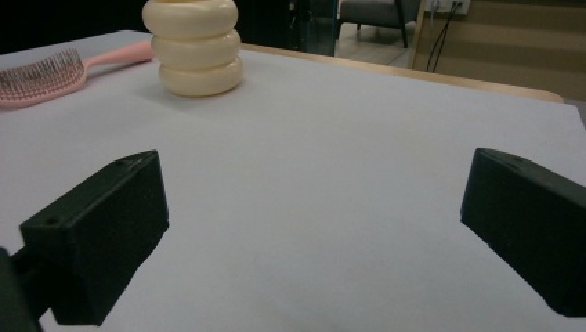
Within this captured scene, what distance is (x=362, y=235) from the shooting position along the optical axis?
179mm

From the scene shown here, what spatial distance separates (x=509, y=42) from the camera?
1205mm

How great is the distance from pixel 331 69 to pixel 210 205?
0.305 meters

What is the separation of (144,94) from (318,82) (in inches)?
8.71

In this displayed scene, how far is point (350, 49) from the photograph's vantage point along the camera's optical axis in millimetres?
3077

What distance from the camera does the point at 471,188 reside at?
0.091 m

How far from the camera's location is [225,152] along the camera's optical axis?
0.261 metres

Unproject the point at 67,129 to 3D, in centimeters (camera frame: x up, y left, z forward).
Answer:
(3.8, 22.8, 30.1)

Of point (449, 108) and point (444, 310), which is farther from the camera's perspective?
point (449, 108)

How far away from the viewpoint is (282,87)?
0.380 m

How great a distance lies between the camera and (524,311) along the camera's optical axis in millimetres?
140

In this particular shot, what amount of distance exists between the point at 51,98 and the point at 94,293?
41.2 centimetres

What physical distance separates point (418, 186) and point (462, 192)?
0.030 m

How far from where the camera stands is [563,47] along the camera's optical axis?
112.4cm

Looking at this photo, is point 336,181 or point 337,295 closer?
point 337,295

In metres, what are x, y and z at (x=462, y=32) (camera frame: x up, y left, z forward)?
(0.577, -0.731, 1.279)

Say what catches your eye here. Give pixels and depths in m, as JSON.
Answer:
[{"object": "cup", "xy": [194, 44], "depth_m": 0.322}]

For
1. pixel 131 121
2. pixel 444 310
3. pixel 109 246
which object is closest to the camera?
pixel 109 246
